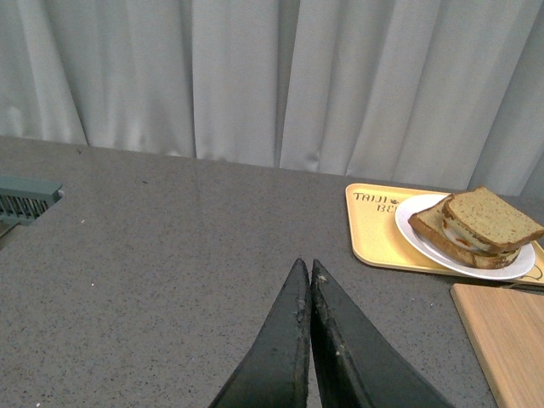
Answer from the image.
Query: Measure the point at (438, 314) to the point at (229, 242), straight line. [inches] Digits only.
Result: 12.0
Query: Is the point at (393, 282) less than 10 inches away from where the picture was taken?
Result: Nope
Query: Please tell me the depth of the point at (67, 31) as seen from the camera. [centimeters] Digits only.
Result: 63.8
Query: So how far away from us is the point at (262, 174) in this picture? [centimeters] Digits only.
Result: 71.0
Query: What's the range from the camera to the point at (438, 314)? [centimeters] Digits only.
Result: 43.6
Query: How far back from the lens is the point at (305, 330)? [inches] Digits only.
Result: 2.8
